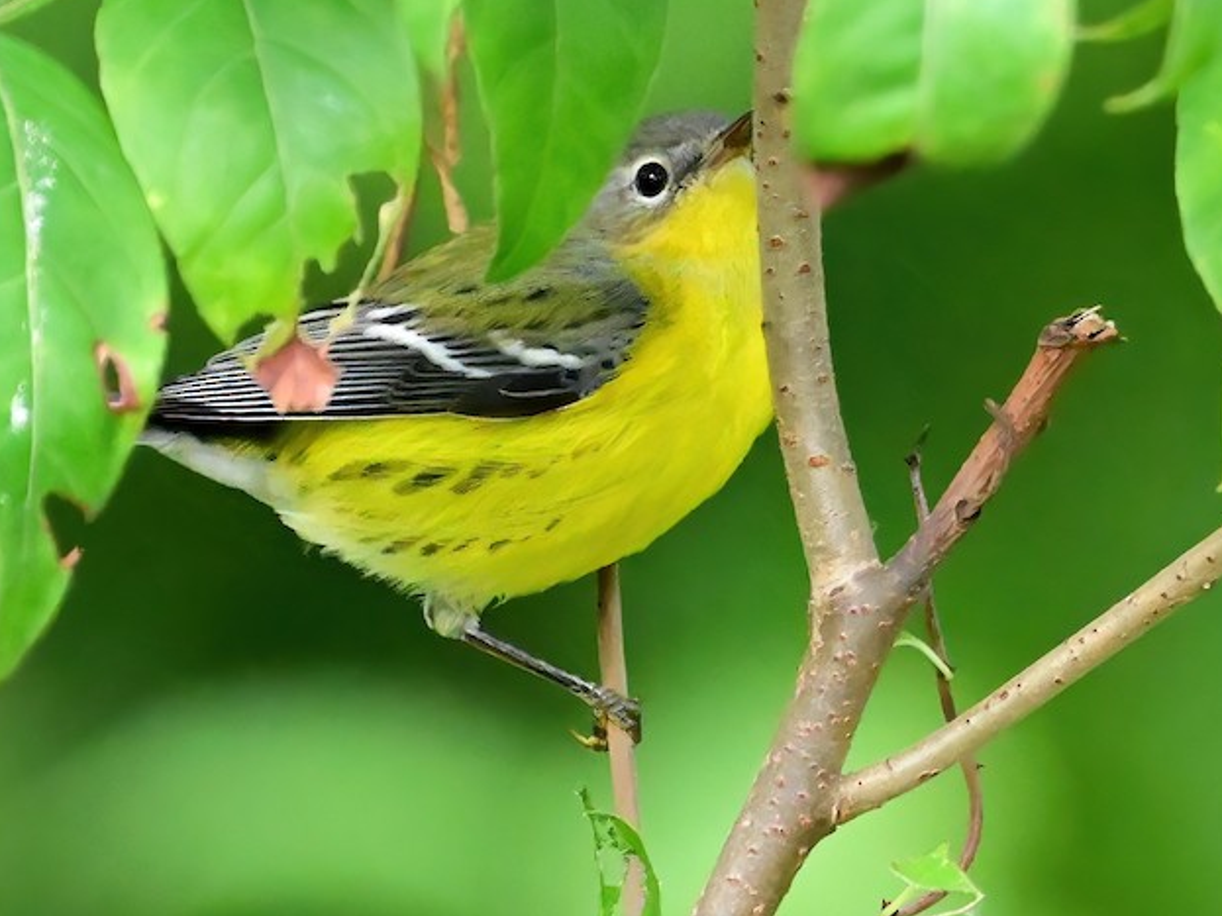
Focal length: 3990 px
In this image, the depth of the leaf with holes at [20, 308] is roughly 50.5 cm.
